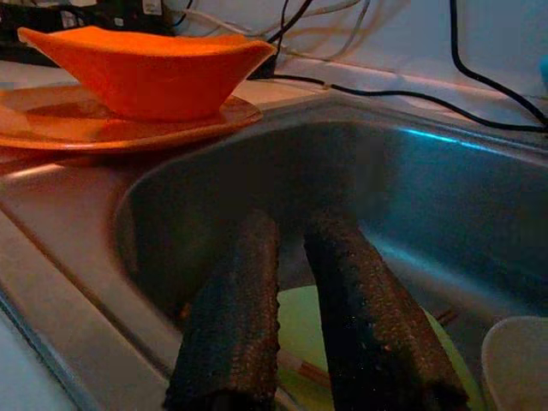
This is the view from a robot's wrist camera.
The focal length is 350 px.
<question>Relative to the camera, is the spot at [404, 84] farther off than the spot at [461, 303]? Answer yes or no.</question>
<answer>yes</answer>
<question>Guess how far the spot at [455, 101] is from the lens. Use inches.</question>
<answer>I'd estimate 16.6 in.</answer>
<question>Camera distance of the spot at [336, 154] in inches?</question>
<answer>Depth: 15.6 in.</answer>
